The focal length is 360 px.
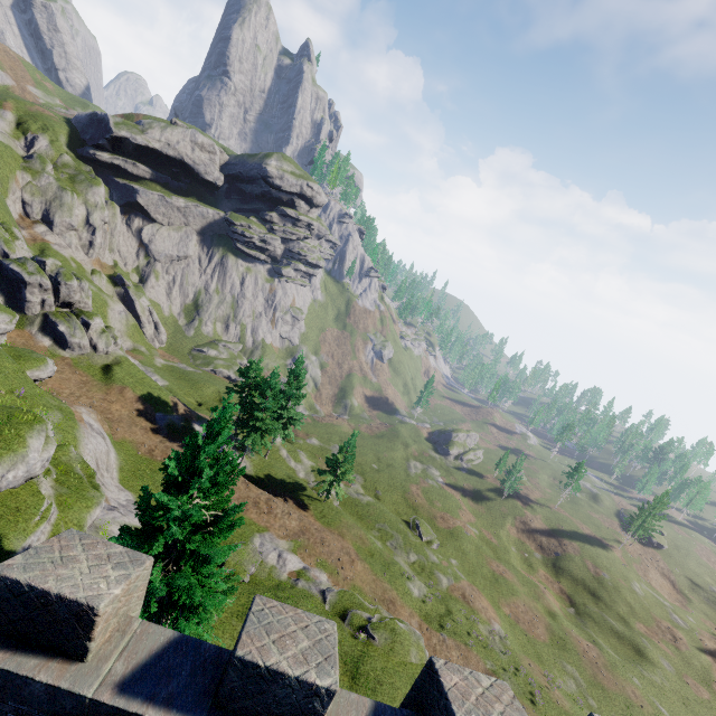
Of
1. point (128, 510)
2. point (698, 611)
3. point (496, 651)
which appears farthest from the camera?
point (698, 611)

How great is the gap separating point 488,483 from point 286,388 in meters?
53.5

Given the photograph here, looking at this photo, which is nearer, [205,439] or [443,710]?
[443,710]

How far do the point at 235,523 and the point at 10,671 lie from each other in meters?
10.6

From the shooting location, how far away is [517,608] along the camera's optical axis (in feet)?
152

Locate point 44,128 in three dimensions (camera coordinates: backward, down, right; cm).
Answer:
(-6147, -3947, -5388)

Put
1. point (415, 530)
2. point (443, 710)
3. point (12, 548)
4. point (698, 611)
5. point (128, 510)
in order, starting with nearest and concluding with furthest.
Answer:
1. point (443, 710)
2. point (12, 548)
3. point (128, 510)
4. point (415, 530)
5. point (698, 611)

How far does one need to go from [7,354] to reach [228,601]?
22886mm

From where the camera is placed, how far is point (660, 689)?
43219mm

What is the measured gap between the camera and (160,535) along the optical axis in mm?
13156

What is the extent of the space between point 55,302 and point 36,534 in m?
32.8

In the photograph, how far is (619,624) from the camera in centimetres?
5253

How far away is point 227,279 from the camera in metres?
78.7

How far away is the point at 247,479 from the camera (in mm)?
41875

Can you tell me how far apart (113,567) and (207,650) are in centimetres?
176

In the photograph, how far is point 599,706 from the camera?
37188mm

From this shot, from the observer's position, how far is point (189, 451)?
40.2ft

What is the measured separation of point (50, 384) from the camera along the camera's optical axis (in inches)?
1364

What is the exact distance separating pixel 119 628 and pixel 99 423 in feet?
102

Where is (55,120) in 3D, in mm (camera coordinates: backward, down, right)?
(-64000, -42500, -54100)

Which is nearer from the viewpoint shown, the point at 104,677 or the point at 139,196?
the point at 104,677

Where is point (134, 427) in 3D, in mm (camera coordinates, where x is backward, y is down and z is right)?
(-37062, 7239, -23106)

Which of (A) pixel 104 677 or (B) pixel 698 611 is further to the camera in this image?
(B) pixel 698 611
